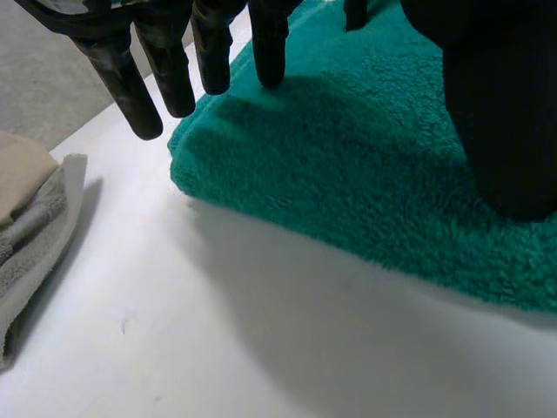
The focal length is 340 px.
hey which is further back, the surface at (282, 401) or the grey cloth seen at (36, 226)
The more distant is the grey cloth seen at (36, 226).
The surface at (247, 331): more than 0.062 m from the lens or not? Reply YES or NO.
YES.
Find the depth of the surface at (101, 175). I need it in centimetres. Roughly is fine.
33 cm from the camera.
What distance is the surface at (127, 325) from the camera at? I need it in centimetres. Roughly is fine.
Roughly 17 cm.
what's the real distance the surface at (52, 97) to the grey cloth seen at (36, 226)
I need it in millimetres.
That's roughly 367 mm.
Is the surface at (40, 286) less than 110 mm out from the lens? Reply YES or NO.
NO.
